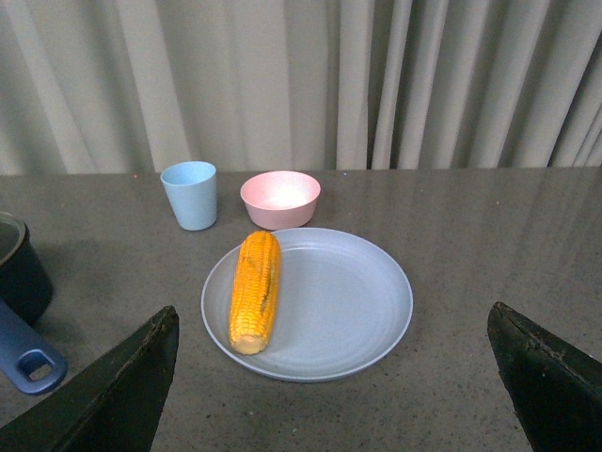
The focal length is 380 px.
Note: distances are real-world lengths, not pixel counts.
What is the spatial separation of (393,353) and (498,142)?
508mm

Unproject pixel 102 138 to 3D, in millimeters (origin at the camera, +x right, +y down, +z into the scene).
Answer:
(-364, -168, 683)

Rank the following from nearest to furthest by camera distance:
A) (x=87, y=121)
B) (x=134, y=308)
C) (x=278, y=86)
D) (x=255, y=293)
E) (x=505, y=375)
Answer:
(x=505, y=375), (x=255, y=293), (x=134, y=308), (x=278, y=86), (x=87, y=121)

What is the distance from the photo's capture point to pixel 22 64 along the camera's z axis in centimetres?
61.9

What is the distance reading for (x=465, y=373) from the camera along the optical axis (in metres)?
0.346

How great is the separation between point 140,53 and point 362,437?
608mm

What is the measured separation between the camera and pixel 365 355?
1.160 feet

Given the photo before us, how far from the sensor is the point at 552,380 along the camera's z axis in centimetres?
7.7

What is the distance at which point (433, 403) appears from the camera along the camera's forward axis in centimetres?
32.2

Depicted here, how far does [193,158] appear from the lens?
2.290 feet

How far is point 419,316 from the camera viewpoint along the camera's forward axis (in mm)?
405

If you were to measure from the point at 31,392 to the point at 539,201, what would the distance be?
694 millimetres

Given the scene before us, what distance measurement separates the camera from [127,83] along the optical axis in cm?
64.3

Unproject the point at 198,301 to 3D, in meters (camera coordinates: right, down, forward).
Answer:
(-0.117, 0.081, 0.427)

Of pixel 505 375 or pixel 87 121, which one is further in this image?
pixel 87 121

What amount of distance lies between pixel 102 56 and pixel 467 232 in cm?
64.3

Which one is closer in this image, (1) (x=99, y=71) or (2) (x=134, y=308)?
(2) (x=134, y=308)
